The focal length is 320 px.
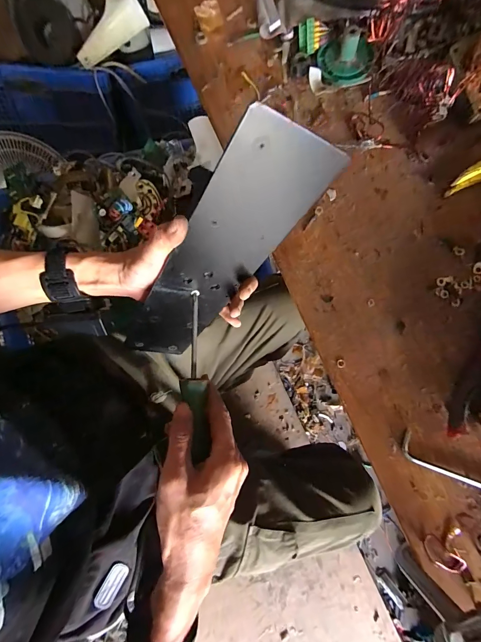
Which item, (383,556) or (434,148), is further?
(383,556)

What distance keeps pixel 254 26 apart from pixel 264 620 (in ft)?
4.24

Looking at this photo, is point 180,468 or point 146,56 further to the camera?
point 146,56

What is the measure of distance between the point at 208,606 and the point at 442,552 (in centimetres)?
90.0

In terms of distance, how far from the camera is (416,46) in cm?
41.0

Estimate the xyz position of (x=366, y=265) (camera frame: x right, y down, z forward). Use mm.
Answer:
(143, -61, 362)

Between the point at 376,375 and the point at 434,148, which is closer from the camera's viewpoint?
the point at 376,375

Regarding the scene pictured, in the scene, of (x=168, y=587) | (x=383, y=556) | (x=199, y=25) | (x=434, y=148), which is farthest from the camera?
(x=383, y=556)

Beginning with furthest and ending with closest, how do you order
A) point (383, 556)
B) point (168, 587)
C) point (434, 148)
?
point (383, 556) → point (434, 148) → point (168, 587)

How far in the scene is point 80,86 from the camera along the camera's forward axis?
2.994 ft

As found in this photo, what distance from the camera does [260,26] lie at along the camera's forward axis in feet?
1.36

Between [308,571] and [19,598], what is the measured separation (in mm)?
904

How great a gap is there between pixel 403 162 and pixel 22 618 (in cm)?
57.8

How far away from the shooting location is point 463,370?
0.32m

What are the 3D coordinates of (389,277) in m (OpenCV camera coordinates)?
(0.165, -0.047, 0.354)

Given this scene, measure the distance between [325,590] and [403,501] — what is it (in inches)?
33.33

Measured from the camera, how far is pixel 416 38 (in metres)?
0.41

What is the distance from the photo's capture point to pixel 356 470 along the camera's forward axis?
1.765 feet

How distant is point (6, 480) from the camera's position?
0.799ft

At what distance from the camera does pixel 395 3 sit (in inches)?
13.05

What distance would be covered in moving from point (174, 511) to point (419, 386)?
0.862ft

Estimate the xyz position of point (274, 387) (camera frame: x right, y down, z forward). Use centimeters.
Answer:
(10.9, 21.8, 100.6)

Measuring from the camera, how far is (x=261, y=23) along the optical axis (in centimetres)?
41.4
